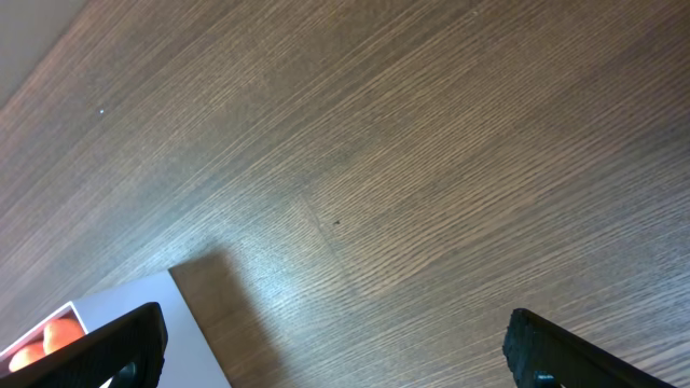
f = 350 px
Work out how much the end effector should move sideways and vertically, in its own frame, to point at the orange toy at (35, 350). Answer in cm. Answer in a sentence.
The gripper should go 24.9 centimeters left and 16.2 centimeters down.
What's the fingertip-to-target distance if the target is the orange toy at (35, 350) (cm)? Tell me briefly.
Around 32.3 centimeters, I'd say.
